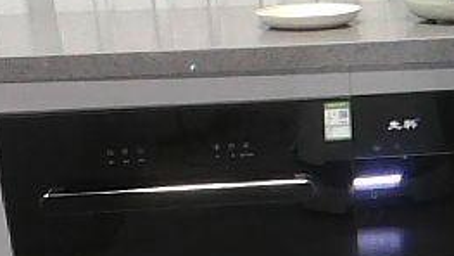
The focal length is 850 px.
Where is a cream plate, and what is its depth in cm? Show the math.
Position in the image: (290, 18)
Edges: (259, 16), (354, 16)
Size in pixels = 354 − 259 = 95 px
Actual size ≈ 17.5 cm
Distance = focal length × actual size / size in pixels = 850 × 17.5 / 95 = 156.6 cm
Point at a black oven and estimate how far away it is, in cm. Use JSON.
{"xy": [221, 253], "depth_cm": 151.0}
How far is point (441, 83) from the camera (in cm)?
144.3
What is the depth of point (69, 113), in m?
1.405
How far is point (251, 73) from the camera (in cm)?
140.9
